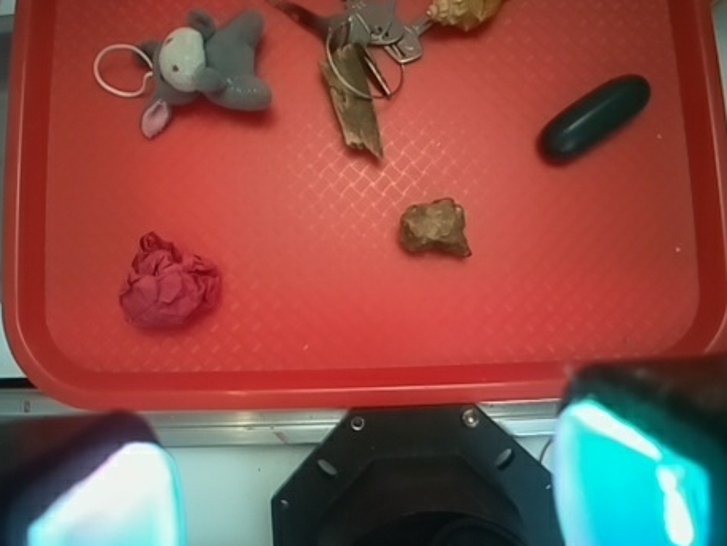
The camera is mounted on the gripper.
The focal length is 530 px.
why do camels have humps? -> camels store fat in their humps, which they can use for energy when food is scarce.
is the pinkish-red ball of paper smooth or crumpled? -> crumpled
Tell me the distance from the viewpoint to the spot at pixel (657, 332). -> Approx. 308 mm.
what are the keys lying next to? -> the keys are next to a piece of brown wood or bark.
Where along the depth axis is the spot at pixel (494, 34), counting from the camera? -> Approx. 320 mm.
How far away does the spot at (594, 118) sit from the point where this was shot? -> Approx. 300 mm.
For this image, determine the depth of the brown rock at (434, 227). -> Approx. 296 mm.
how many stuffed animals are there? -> one
